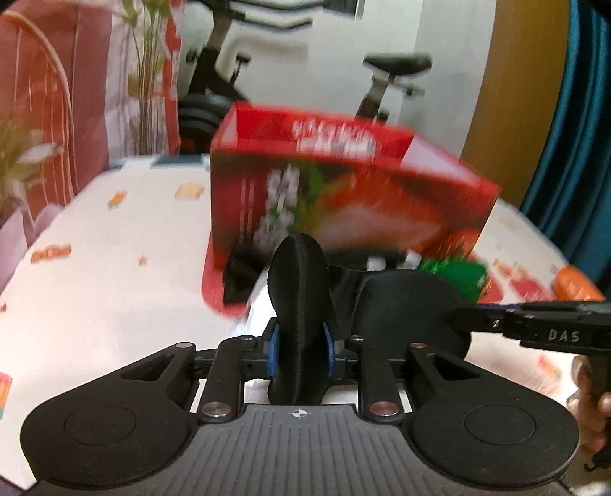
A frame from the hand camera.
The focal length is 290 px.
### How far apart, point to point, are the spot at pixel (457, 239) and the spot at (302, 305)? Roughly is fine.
approximately 25 cm

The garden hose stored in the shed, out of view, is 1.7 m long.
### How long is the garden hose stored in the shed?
The garden hose is 1.7 m long.

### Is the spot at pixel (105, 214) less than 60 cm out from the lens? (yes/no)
yes

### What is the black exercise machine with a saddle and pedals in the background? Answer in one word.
Bike

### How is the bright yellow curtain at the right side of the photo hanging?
The curtain on the right is blue, not yellow, and it hangs in vertical folds.

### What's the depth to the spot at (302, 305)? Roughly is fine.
approximately 12 cm

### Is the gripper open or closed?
Closed on a black item

